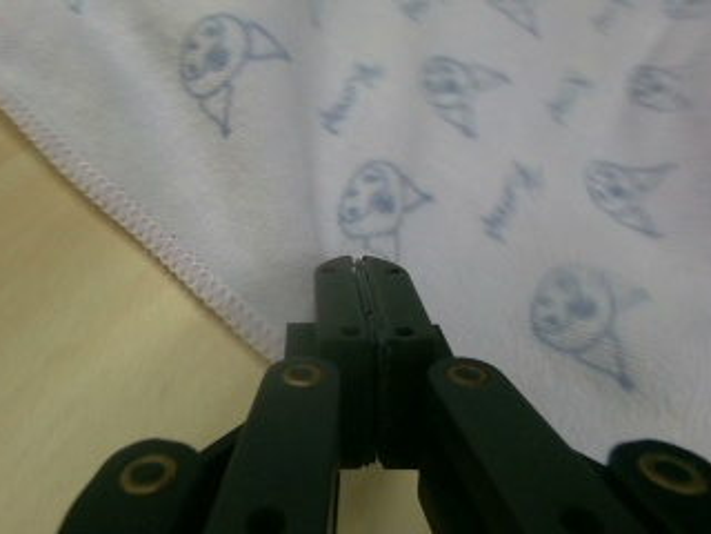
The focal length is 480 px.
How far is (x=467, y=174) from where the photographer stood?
153mm

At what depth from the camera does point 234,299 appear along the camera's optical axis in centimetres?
9.3

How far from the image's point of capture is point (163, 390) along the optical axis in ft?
0.328

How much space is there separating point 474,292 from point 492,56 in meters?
0.102

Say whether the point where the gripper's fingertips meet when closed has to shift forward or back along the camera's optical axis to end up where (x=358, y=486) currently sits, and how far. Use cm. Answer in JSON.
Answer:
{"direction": "back", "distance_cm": 2.4}

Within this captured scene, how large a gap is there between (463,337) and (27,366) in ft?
0.320

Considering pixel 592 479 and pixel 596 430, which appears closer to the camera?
pixel 592 479

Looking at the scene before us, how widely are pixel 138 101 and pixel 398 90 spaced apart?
0.087 m

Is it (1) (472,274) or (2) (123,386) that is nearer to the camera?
(2) (123,386)

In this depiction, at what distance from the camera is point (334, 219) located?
0.389 feet

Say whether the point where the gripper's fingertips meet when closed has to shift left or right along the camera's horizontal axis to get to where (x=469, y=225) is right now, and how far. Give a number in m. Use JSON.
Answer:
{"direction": "right", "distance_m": 0.033}

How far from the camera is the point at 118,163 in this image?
0.320 feet

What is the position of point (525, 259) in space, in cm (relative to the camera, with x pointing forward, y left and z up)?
(14.5, -4.9, 0.2)

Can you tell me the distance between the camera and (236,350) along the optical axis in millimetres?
98

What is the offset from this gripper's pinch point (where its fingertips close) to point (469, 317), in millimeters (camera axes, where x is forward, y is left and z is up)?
(11, -30, -5)

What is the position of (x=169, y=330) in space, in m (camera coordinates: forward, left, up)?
(0.105, 0.042, -0.014)

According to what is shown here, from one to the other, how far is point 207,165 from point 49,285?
44 millimetres

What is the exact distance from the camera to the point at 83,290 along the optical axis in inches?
4.02

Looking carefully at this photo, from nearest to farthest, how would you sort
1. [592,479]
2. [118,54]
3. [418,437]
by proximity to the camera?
1. [592,479]
2. [418,437]
3. [118,54]

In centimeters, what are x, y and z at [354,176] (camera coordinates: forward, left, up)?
(13.1, 0.1, 2.4)

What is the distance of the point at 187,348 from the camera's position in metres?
0.105

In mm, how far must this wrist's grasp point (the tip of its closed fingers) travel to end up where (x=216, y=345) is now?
33

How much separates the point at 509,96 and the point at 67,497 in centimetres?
17.7

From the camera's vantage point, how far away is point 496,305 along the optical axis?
0.434 feet

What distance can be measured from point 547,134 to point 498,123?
0.020m

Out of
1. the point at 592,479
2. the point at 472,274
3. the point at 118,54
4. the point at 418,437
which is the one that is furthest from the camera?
the point at 472,274

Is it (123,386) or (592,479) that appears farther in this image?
(123,386)
